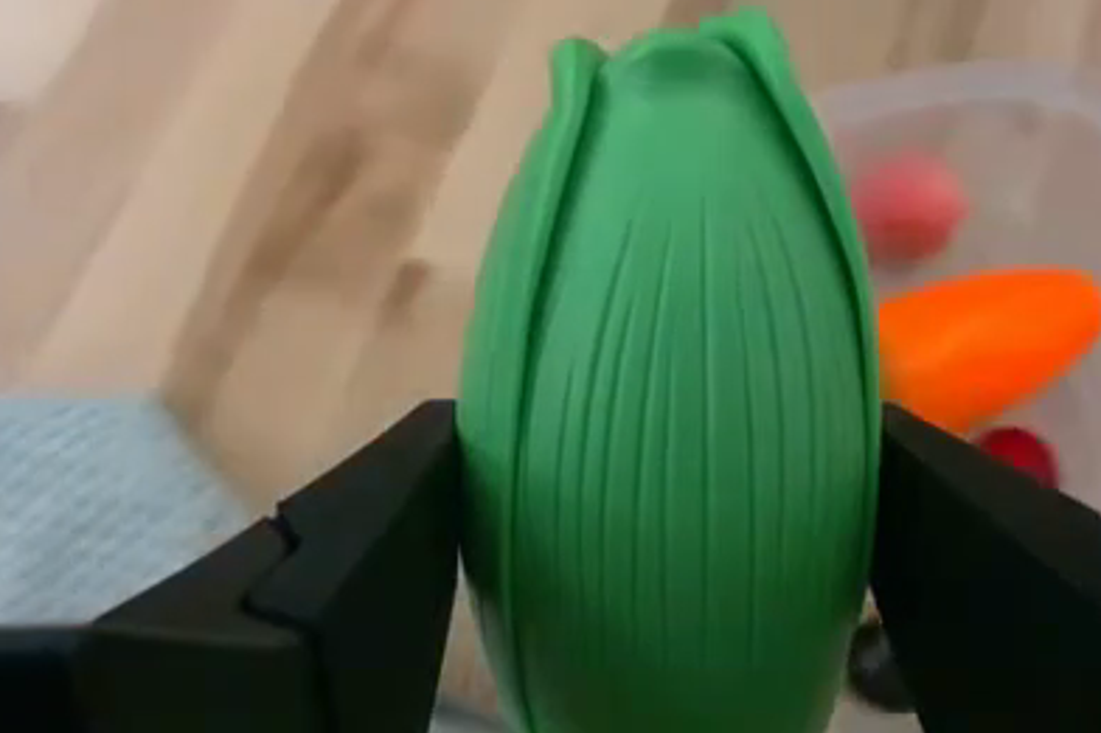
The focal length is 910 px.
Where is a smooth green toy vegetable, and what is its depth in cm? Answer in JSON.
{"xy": [667, 391], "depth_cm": 8.6}
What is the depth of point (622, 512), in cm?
8.7
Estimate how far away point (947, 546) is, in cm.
8.0
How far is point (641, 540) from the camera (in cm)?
8.8
